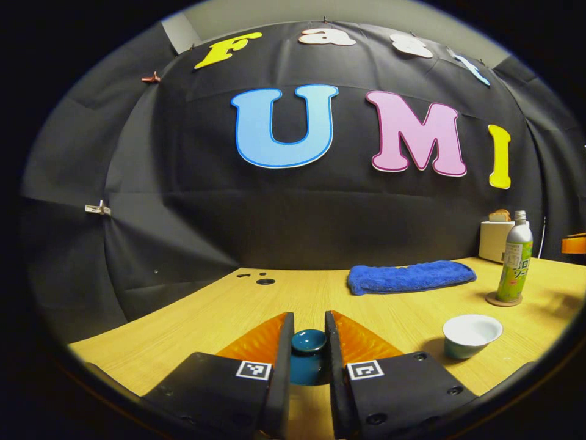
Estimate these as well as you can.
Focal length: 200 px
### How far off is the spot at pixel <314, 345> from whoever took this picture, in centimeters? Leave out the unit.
10

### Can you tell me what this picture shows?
A gripper holds a small teal object over a pale wooden table, with a blue towel, a white bowl and a green bottle nearby.

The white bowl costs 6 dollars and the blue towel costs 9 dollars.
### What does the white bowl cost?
The white bowl costs 6 dollars.

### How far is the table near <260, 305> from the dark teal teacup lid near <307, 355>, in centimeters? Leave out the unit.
31

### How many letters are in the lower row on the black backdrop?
Three letters

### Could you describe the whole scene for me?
A fisheye view looks out over a light wooden table, with a two-fingered gripper holding a teal object in front. A rolled or folded blue towel, a white bowl and a green bottle sit on the table. Behind it hangs a black cloth with colourful letters on it.

